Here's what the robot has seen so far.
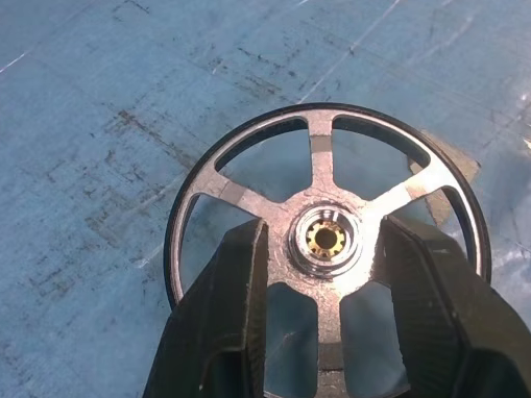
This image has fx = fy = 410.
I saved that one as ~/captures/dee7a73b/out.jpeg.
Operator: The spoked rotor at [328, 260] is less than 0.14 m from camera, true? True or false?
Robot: true
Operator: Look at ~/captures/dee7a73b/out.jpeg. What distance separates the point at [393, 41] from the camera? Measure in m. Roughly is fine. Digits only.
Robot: 0.17
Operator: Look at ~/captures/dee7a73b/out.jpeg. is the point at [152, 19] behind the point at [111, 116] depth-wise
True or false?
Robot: true
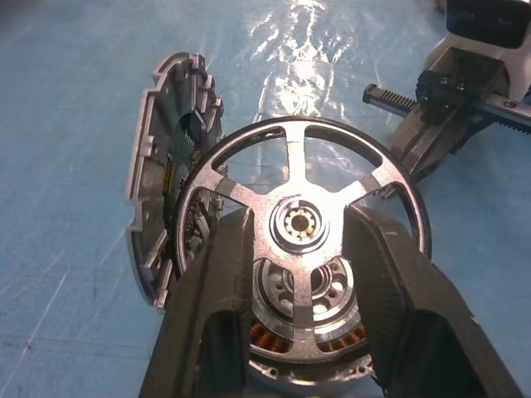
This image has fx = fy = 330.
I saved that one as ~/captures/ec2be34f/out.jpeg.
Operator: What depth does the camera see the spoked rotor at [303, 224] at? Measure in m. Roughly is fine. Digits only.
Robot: 0.10
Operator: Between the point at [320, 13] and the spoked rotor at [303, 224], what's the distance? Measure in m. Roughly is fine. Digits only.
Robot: 0.40
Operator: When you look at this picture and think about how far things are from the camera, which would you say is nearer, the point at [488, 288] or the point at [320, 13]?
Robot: point at [488, 288]
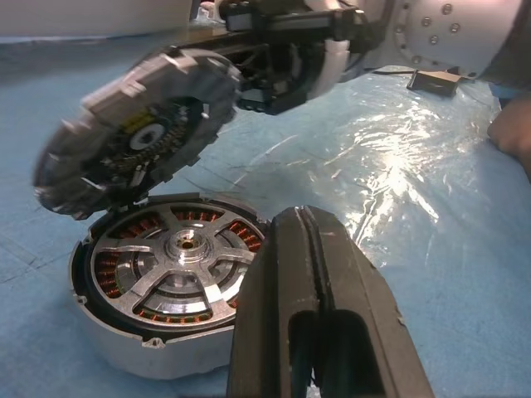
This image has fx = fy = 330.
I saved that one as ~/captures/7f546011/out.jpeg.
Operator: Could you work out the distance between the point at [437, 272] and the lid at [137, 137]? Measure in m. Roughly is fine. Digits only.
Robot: 0.19
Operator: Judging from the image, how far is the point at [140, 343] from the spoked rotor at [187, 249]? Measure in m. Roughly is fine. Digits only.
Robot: 0.04
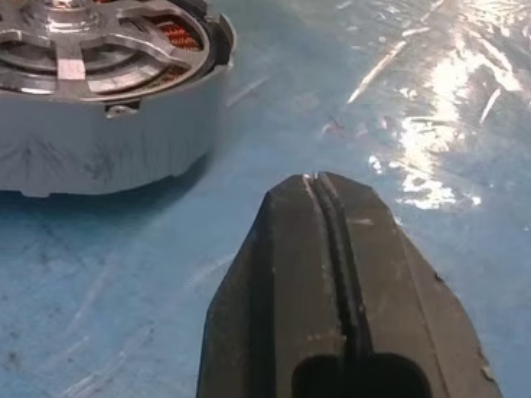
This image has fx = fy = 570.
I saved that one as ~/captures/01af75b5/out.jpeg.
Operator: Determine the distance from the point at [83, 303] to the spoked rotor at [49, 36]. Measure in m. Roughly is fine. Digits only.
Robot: 0.06
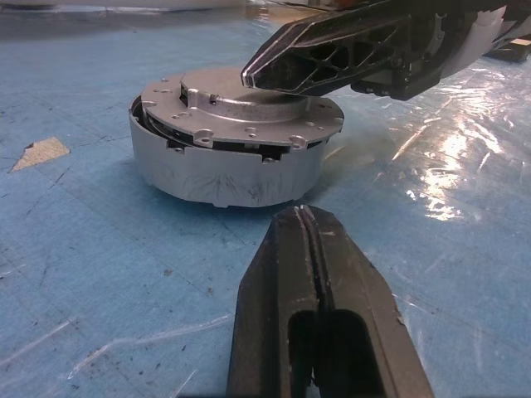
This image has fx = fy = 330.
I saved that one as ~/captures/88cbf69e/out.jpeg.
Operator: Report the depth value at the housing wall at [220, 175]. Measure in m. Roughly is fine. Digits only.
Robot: 0.13
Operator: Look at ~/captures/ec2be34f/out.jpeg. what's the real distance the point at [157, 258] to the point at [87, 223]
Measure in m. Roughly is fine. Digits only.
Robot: 0.13
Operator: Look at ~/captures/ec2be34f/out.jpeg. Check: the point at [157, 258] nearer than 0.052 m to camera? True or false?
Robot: false
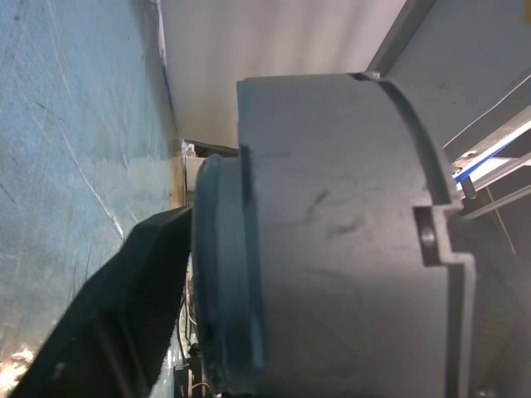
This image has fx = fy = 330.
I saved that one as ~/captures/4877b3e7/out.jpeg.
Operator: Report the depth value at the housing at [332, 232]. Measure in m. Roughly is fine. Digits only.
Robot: 0.06
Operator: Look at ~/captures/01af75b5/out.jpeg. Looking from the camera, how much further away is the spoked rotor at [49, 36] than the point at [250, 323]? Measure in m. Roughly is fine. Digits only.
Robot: 0.07
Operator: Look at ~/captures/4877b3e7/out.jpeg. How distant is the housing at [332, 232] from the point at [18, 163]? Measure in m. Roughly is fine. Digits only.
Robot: 0.14
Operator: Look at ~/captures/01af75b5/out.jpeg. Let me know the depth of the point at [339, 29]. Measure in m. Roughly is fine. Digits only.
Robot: 0.27
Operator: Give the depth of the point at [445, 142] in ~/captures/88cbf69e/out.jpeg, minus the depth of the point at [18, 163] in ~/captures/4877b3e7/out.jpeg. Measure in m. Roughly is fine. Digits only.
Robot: 0.10
